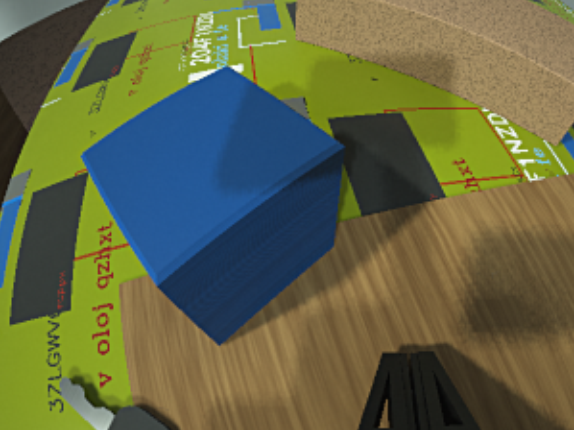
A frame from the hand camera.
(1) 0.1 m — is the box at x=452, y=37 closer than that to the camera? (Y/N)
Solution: N
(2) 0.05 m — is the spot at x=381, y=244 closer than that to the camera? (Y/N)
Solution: N
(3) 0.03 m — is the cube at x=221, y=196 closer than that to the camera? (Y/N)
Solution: N
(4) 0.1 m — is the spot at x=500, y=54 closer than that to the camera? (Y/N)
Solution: N
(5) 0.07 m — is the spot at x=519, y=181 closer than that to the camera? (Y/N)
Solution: N
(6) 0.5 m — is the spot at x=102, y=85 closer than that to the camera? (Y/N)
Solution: Y
